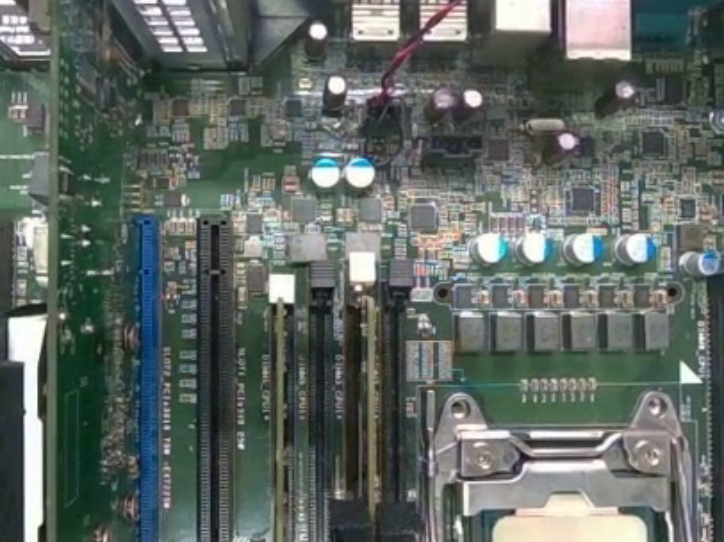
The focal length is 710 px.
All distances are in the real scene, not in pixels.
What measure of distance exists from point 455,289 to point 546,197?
0.122 feet

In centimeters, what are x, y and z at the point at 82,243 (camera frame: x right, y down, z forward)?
(-5.5, -0.5, 13.7)

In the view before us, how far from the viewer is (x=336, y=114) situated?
20.0 centimetres

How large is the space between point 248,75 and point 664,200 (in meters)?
0.124

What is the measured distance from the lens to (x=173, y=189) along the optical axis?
19.5 cm

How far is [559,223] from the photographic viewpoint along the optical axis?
0.668ft

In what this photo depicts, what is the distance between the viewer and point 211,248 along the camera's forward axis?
19.1cm

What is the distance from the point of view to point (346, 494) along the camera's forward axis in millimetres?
192

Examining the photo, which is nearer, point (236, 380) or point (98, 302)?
point (98, 302)

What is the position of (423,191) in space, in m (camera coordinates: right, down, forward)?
(0.017, -0.022, 0.201)

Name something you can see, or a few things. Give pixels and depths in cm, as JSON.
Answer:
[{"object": "processor socket", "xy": [571, 509], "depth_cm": 19.5}]

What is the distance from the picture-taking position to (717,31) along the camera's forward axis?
203 millimetres

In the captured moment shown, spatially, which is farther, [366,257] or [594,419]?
[594,419]

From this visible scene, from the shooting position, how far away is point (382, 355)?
19.7 cm

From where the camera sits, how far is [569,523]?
0.637 ft

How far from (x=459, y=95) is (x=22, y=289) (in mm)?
132

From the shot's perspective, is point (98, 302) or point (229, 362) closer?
point (98, 302)
